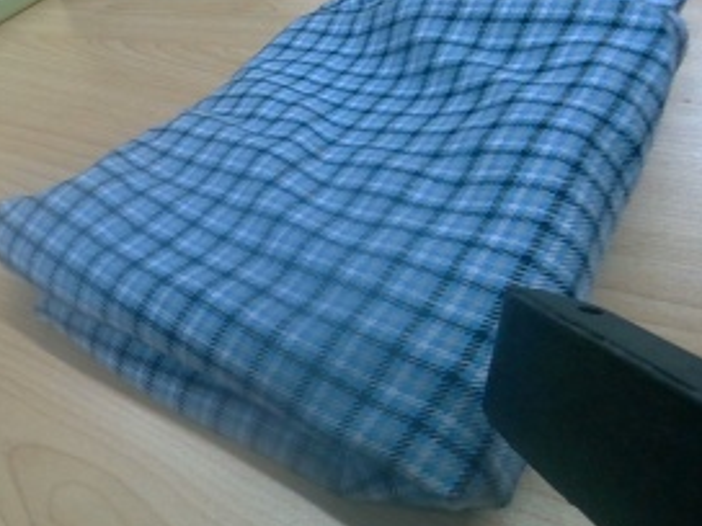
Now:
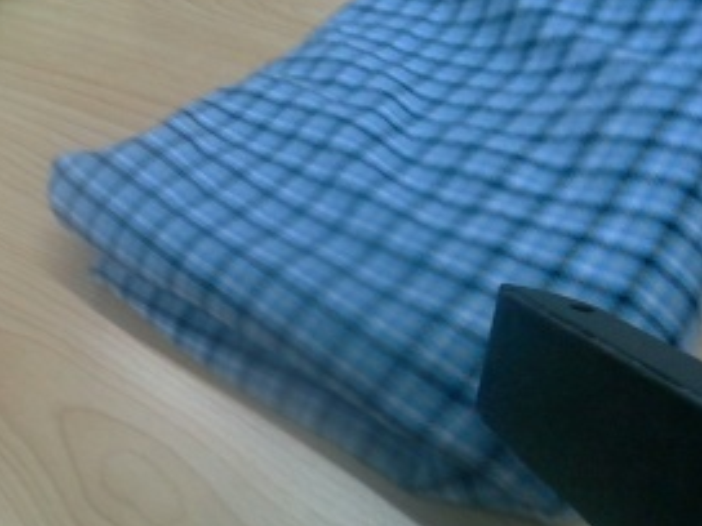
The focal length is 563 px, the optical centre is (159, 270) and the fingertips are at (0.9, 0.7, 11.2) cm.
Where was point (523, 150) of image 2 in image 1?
[422, 167]
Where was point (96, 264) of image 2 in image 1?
[40, 303]
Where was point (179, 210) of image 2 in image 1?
[111, 245]
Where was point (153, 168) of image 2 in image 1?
[86, 208]
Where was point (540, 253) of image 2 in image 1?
[434, 260]
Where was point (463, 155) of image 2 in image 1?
[370, 176]
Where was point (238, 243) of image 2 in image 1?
[165, 272]
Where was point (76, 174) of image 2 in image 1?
[14, 218]
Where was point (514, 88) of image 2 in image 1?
[416, 112]
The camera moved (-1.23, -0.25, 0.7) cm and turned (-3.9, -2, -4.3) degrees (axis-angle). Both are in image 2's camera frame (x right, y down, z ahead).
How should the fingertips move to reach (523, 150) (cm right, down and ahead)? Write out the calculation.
Match in image 1: (422, 167)
Lens distortion: small
Without the rotation = (422, 167) rotated by (3.9, 2, 4.3) degrees = (459, 146)
Shift in x = 459 - 523 = -64 px
Pixels from centre = 459 - 159 = 300 px
Depth = (focal length * move right - pixels from centre * move ahead) / shift = (563 * (-1.23) - 300 * 0.7) / (-64) = (-692.49 - 210) / (-64) = -902.49 / (-64) = 14.1 cm
Right of the camera = (x - centre x) * depth / focal length = (523 - 159) * 14.1 / 563 = 9.1 cm
Down from the camera = (y - centre y) * depth / focal length = (150 - 270) * 14.1 / 563 = -3.0 cm
From the fingertips = (right, down, depth) - fingertips = (9.1, -3.0, 14.1) - (0.9, 0.7, 11.2) = (8.2, -3.7, 2.9) cm
Would the fingertips close on that exact spot? no
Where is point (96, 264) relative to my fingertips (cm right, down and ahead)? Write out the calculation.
Match in image 1: (40, 303)
Lens distortion: small
Without the rotation = (40, 303) rotated by (3.9, 2, 4.3) degrees = (60, 256)
Shift in x = 60 - 96 = -36 px
Pixels from centre = 60 - 159 = -99 px
Depth = (focal length * move right - pixels from centre * move ahead) / shift = (563 * (-1.23) - (-99) * 0.7) / (-36) = (-692.49 - (-69.3)) / (-36) = -623.19 / (-36) = 17.3 cm
Right of the camera = (x - centre x) * depth / focal length = (96 - 159) * 17.3 / 563 = -1.9 cm
Down from the camera = (y - centre y) * depth / focal length = (264 - 270) * 17.3 / 563 = -0.2 cm
From the fingertips = (right, down, depth) - fingertips = (-1.9, -0.2, 17.3) - (0.9, 0.7, 11.2) = (-2.8, -0.9, 6.1) cm
Would the fingertips close on that exact spot? no
